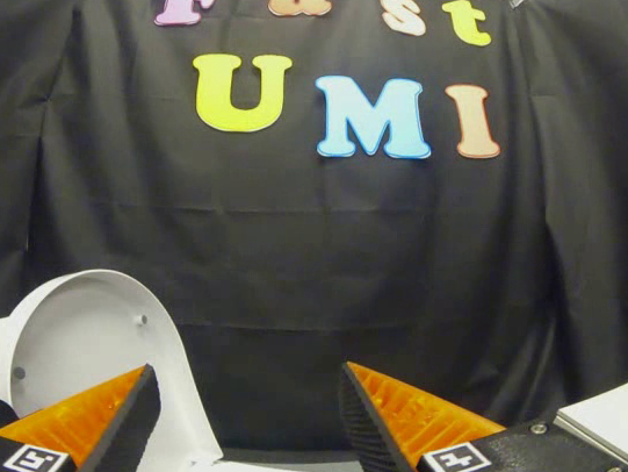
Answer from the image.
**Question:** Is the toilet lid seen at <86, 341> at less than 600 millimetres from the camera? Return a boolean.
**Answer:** true

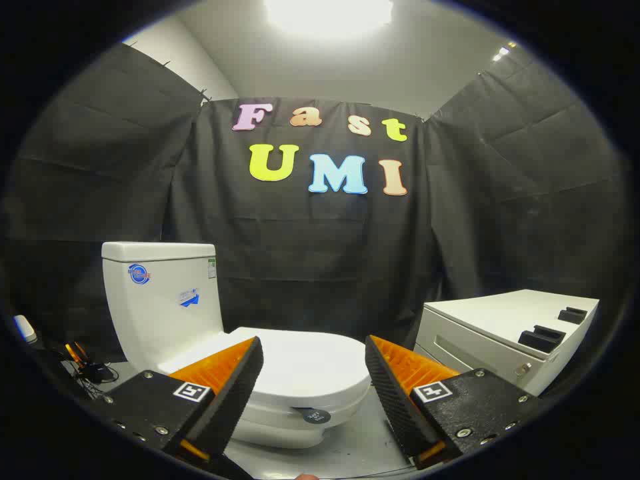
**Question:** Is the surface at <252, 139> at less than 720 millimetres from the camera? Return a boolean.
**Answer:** false

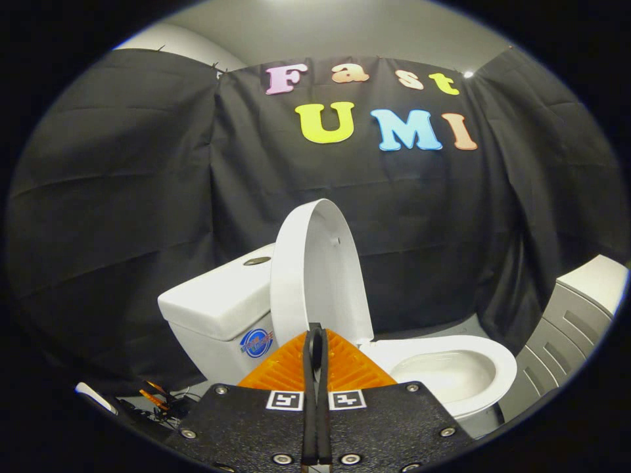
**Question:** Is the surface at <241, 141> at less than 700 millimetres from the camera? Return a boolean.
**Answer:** false

